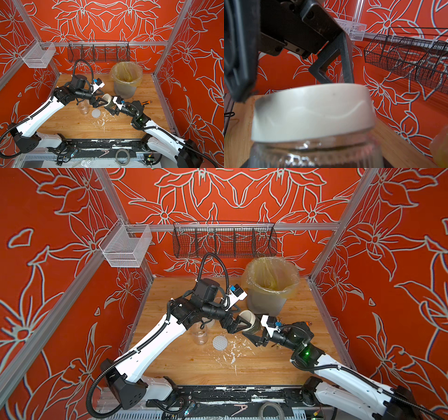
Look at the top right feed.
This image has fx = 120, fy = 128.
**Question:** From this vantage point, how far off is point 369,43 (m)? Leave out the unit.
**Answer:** 0.754

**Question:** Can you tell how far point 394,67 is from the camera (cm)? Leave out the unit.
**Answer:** 62.7

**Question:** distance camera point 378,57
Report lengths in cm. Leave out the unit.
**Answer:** 69.0

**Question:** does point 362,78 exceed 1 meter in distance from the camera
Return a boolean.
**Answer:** false

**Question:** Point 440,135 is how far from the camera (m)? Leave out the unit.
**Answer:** 0.256

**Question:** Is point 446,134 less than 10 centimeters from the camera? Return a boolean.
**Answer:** false

